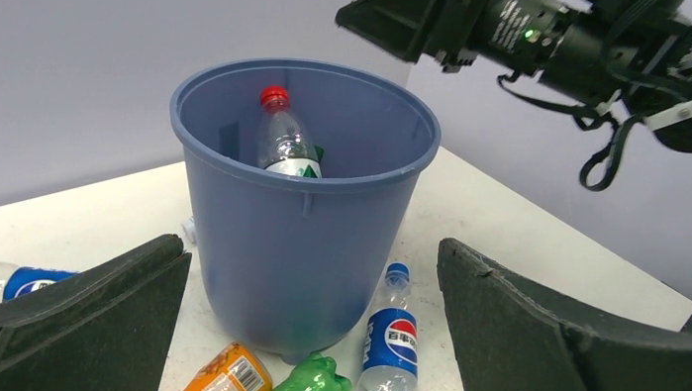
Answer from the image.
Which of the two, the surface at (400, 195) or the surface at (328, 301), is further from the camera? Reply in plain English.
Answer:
Of the surface at (400, 195) and the surface at (328, 301), the more remote from the camera is the surface at (328, 301).
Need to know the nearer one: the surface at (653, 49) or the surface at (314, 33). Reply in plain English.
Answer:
The nearer to the camera, of the surface at (653, 49) and the surface at (314, 33), is the surface at (653, 49).
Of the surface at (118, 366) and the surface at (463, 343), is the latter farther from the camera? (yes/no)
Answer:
Yes
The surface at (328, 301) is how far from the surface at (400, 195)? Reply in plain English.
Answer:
Going straight from the surface at (400, 195) to the surface at (328, 301) covers 13 cm.
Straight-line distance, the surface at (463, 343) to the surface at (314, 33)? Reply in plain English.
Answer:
In the real scene, the surface at (463, 343) and the surface at (314, 33) are separated by 77 cm, point to point.
